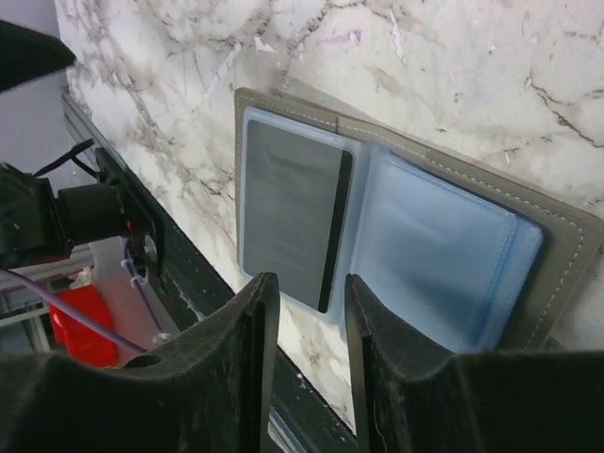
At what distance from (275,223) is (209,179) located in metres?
0.117

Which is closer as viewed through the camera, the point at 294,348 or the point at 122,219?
the point at 294,348

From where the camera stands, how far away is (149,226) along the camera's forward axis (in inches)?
16.37

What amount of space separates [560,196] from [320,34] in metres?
0.115

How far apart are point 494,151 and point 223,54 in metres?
0.174

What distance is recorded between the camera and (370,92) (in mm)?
158

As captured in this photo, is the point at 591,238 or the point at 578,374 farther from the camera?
the point at 591,238

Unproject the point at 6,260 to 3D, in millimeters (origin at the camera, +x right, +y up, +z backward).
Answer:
(-268, -31, -384)

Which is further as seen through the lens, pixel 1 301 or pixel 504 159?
pixel 1 301

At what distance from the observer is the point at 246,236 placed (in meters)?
0.213

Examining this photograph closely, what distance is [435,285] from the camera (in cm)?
14.4

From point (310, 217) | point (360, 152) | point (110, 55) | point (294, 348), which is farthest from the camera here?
point (110, 55)

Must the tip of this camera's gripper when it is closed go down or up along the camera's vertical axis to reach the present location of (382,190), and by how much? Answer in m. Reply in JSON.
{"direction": "up", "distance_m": 0.033}

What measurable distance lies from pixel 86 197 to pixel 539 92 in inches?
17.28

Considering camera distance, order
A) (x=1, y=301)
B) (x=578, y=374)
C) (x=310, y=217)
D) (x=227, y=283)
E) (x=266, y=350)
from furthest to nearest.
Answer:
(x=1, y=301) → (x=227, y=283) → (x=310, y=217) → (x=266, y=350) → (x=578, y=374)

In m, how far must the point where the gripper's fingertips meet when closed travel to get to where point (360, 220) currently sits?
0.035

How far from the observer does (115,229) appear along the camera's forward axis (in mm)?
461

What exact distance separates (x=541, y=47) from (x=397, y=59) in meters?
0.050

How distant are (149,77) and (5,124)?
42.4cm

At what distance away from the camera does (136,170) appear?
0.433m

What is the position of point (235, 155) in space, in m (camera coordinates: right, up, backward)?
(-0.041, 0.044, -0.256)

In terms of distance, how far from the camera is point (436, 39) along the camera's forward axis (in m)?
0.131

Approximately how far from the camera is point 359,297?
0.111 metres

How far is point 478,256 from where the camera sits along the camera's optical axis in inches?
4.97

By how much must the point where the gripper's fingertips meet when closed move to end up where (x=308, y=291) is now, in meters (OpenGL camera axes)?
(0.000, -0.012, -0.053)

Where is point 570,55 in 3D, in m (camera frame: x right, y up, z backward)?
(0.070, 0.044, -0.101)

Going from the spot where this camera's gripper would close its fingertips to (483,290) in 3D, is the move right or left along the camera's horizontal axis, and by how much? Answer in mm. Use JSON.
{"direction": "right", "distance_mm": 55}
